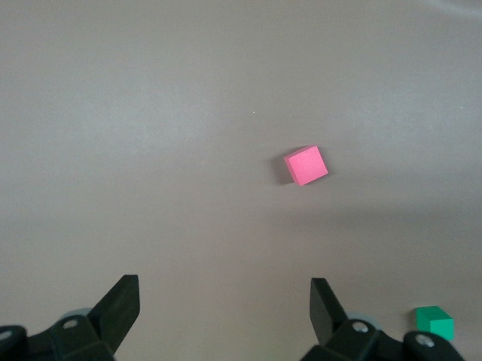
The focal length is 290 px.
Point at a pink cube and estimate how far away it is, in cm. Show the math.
Pixel: (305, 163)
Opposite edges: (290, 172), (321, 158)
Span in the image = √((321 − 290)² + (172 − 158)²) = 34 px
Real span ≈ 6.5 cm
Distance = focal length × real span / span in the image = 290 × 6.5 / 34 = 55.4 cm
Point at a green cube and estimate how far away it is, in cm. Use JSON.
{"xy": [432, 320], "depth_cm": 61.8}
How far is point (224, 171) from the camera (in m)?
0.617
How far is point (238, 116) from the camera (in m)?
0.603
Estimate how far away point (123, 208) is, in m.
0.626
